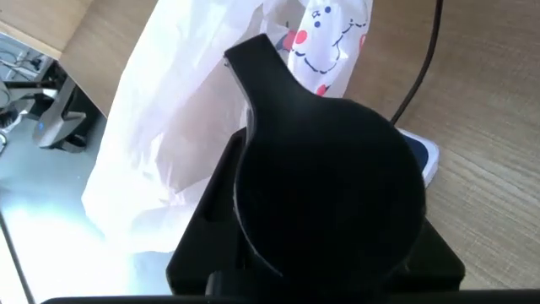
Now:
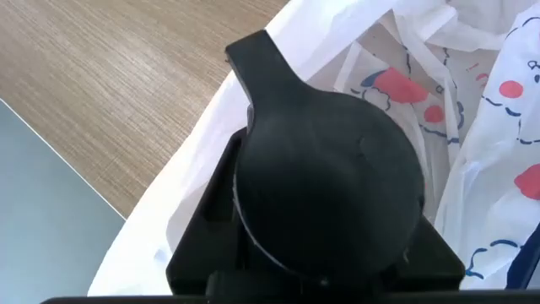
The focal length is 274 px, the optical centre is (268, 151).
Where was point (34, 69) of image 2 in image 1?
[110, 86]
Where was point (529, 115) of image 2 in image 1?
[306, 53]
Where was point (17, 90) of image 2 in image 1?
[104, 100]
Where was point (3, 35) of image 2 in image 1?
[98, 69]
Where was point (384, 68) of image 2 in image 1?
[287, 33]
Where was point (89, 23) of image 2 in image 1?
[132, 50]
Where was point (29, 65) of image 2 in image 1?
[108, 84]
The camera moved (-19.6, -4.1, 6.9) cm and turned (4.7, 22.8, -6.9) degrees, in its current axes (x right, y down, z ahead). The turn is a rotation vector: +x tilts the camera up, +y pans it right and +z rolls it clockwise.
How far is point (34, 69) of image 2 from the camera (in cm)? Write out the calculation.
Match in image 1: (110, 86)
Lens distortion: small
With the camera's turn undone = (110, 86) rotated by (-4.7, -22.8, 6.9) degrees = (-71, 54)
Parallax in x = -71 - 34 = -105 px
Pixels from centre = -71 - 268 = -339 px
Depth = (focal length · move right - pixels from centre · move ahead) / parallax = (274 · (-19.6) - (-339) · 6.9) / (-105) = (-5370.4 - (-2339.1)) / (-105) = -3031.3 / (-105) = 28.9 cm
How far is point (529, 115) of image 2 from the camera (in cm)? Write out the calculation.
Match in image 1: (306, 53)
Lens distortion: small
With the camera's turn undone = (306, 53) rotated by (-4.7, -22.8, 6.9) degrees = (206, 75)
Parallax in x = 206 - 529 = -323 px
Pixels from centre = 206 - 268 = -62 px
Depth = (focal length · move right - pixels from centre · move ahead) / parallax = (274 · (-19.6) - (-62) · 6.9) / (-323) = (-5370.4 - (-427.8)) / (-323) = -4942.6 / (-323) = 15.3 cm
